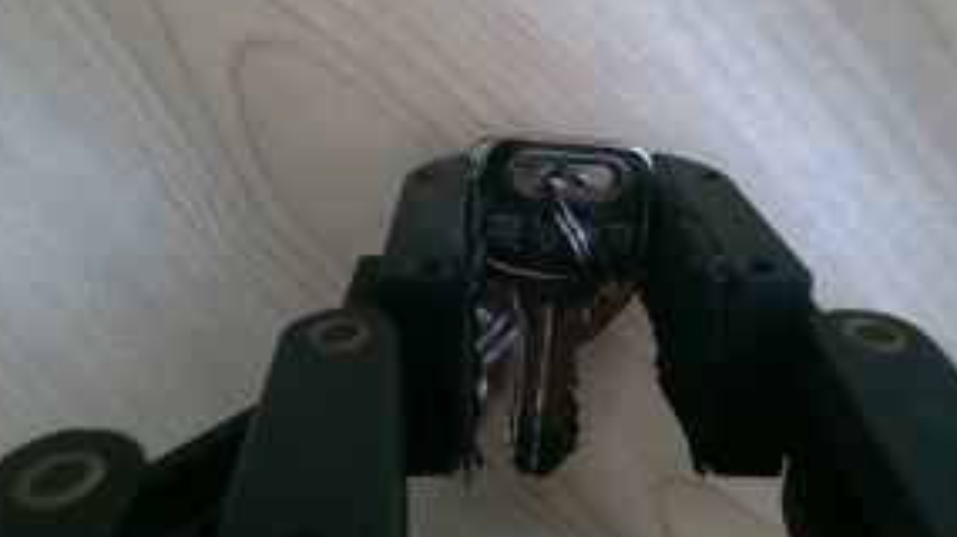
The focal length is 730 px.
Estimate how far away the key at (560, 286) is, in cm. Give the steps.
Actual size ~ 4.2 cm
Edges: (560, 142), (560, 461)
Size in pixels = 461 - 142 = 319 px
Distance = focal length * actual size / size in pixels = 730 * 4.2 / 319 = 9.6 cm
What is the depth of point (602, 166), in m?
0.09
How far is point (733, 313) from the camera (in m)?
0.07
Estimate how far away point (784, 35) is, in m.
0.12
